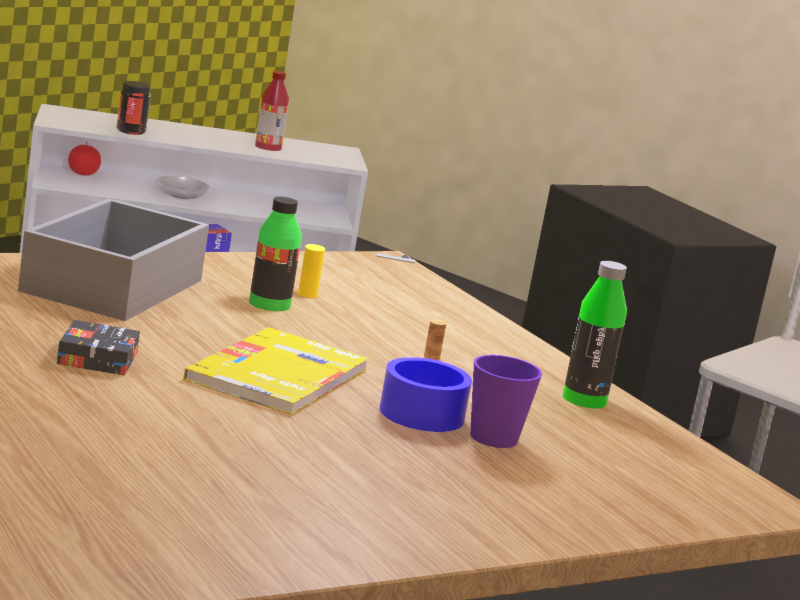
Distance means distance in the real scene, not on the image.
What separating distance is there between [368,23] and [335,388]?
13.532ft

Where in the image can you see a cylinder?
(311, 271)

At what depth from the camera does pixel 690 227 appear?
15.175 feet

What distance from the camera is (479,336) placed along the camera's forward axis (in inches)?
85.18

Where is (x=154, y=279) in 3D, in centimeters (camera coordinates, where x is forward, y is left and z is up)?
(204.5, 29.0, 2.4)

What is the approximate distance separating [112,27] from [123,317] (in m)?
3.603

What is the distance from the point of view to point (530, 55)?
5512 mm

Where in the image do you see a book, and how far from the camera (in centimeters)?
(277,370), 188.7 centimeters

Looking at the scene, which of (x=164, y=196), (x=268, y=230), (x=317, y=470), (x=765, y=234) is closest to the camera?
(x=317, y=470)

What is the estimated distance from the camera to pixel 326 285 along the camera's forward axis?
225.8 centimetres

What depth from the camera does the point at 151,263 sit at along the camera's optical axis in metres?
2.025

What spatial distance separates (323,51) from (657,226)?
6.120ft

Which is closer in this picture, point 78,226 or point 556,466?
point 556,466

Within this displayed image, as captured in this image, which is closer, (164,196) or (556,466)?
(556,466)

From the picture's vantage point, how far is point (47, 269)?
6.600 feet

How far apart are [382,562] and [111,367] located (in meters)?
0.456

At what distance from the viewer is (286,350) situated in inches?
76.89

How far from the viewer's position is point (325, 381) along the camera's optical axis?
1880 mm

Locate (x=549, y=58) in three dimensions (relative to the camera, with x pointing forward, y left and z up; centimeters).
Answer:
(547.0, -47.2, 76.3)
